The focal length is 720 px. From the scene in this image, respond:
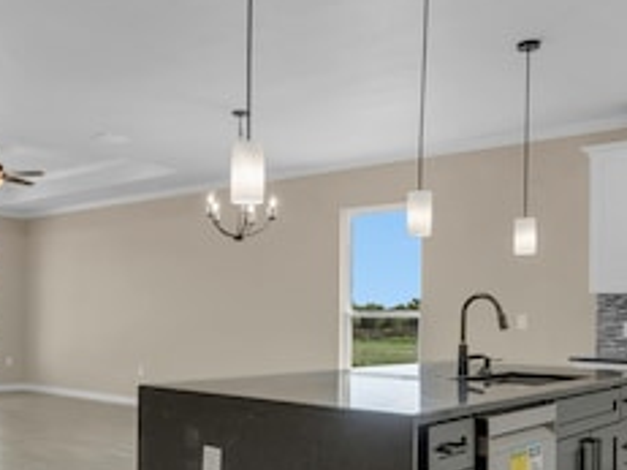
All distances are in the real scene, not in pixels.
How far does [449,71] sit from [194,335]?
15.7ft

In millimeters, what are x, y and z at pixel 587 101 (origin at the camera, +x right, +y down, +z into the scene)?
(1931, -916, 5683)

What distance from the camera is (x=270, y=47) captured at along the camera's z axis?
4409 millimetres

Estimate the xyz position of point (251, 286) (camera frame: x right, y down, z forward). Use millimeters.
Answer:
(-751, 613, 8110)

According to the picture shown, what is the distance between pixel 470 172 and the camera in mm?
6762

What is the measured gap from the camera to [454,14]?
406cm

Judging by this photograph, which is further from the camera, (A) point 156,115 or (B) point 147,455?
(A) point 156,115

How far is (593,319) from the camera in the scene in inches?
234

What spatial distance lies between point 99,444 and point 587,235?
14.7ft

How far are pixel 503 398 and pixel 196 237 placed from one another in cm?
652

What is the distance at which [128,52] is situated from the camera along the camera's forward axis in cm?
447

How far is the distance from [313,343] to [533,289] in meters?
2.33

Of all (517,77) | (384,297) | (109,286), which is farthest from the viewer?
(109,286)

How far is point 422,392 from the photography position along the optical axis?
2553mm

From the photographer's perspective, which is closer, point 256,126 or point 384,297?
point 256,126

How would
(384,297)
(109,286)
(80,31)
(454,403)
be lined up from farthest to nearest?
(109,286)
(384,297)
(80,31)
(454,403)

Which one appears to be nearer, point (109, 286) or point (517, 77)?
point (517, 77)

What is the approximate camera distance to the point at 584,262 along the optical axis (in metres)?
6.05

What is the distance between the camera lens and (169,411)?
2.48 metres

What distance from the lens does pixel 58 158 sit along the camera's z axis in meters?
7.61

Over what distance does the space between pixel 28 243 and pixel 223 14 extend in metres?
7.65

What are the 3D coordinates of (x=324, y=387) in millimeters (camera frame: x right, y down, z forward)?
(28, 577, 2660)

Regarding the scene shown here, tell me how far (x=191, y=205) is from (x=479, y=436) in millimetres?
6836
